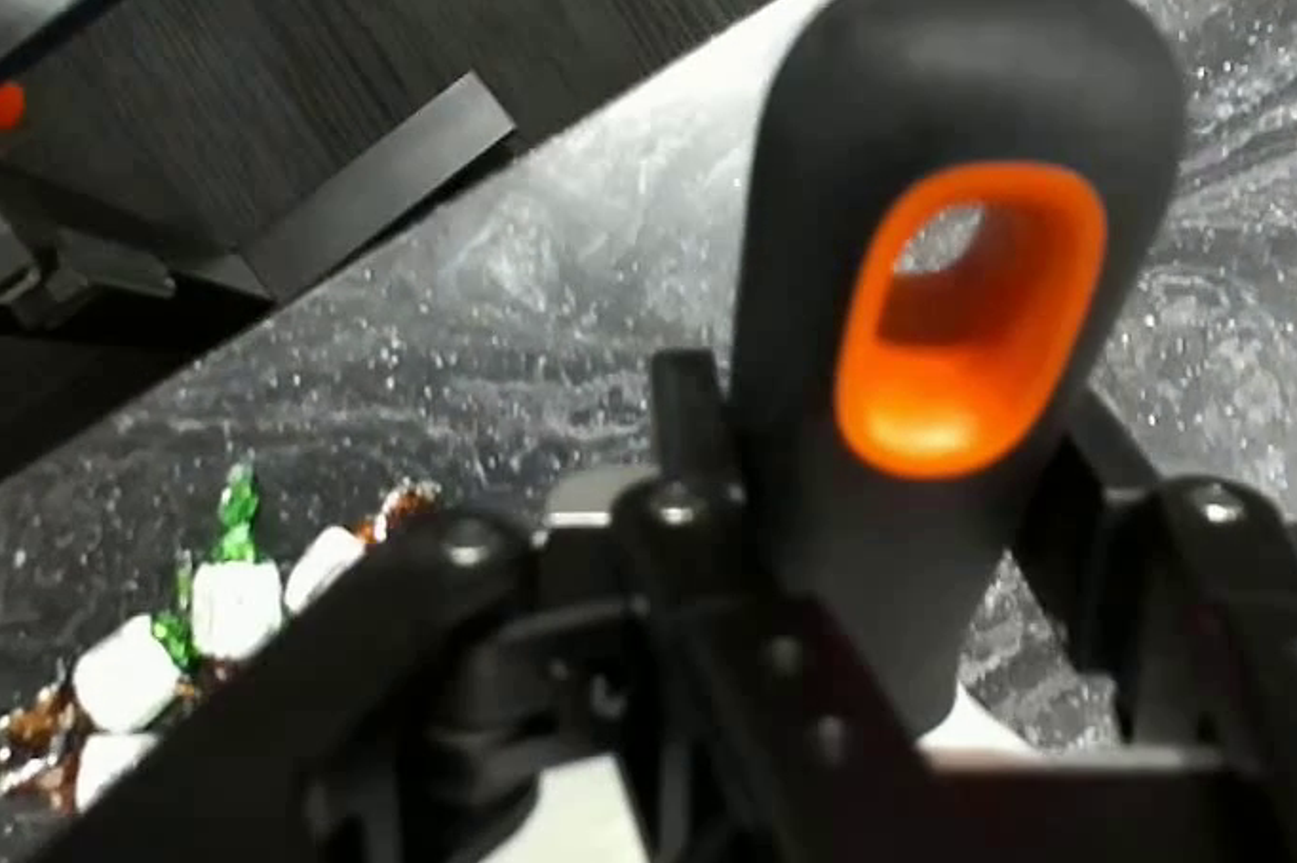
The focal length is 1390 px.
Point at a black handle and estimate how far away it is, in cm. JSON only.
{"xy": [970, 46], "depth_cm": 11.3}
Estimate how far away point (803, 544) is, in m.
0.15
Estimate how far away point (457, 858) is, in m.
0.12
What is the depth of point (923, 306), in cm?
14.1
